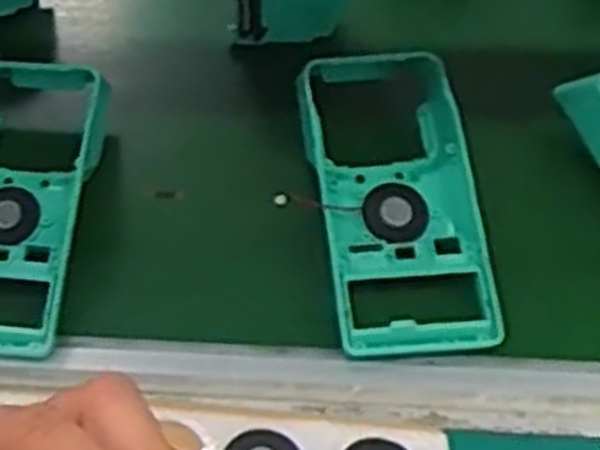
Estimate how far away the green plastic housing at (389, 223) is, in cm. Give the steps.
Edges: (371, 54), (427, 354)
True size ≈ 16.6 cm
Apparent size = √((427 − 371)² + (354 − 54)²) = 305 px
Focal length ≈ 1000 px
Distance = focal length × true size / apparent size = 1000 × 16.6 / 305 = 54.4 cm
